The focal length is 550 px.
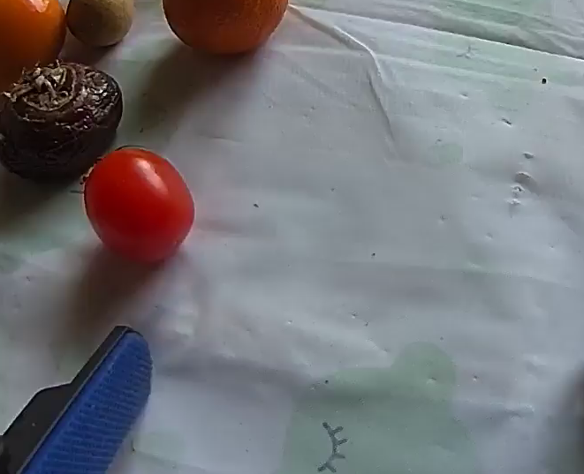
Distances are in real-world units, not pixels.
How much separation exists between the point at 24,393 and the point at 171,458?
0.142 ft

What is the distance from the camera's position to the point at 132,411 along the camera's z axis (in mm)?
109

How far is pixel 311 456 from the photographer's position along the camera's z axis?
0.351 ft

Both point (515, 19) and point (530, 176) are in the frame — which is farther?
point (515, 19)

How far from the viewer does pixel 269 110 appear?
15.5cm

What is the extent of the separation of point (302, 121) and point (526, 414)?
0.319 ft

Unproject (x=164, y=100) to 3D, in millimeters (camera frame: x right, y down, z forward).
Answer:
(-41, -42, 164)

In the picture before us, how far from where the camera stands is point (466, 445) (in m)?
0.10

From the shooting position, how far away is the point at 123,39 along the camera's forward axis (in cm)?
18.4

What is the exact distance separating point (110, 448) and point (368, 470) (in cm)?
5.2

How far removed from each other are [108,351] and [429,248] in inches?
3.00

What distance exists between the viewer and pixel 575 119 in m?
0.14

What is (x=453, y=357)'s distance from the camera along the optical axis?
0.11 meters

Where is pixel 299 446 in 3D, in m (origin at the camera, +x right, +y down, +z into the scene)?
(0.000, 0.044, 0.108)

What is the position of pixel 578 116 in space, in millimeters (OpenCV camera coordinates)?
(83, -34, 139)

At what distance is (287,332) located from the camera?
121mm

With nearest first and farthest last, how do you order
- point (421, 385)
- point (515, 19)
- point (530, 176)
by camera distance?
point (421, 385) < point (530, 176) < point (515, 19)

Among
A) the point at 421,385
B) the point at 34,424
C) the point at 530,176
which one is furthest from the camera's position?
the point at 530,176

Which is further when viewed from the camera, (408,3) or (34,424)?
(408,3)

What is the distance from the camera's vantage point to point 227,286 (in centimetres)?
12.9

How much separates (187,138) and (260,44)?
42 millimetres

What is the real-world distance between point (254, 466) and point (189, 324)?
3.6cm

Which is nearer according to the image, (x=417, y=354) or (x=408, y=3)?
(x=417, y=354)
